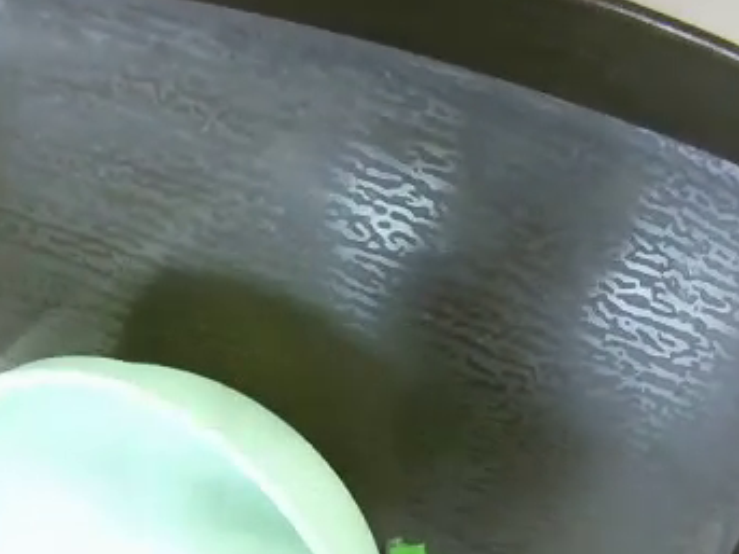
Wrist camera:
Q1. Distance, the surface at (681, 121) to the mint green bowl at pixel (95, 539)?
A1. approx. 5.8 inches

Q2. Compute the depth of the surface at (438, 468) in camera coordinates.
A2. approx. 6.8 inches

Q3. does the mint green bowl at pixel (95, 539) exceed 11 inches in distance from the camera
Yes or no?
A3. no

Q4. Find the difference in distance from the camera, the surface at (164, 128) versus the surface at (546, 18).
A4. approx. 1.2 inches

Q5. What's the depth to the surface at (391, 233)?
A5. approx. 6.3 inches

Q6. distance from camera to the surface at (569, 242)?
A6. approx. 6.1 inches

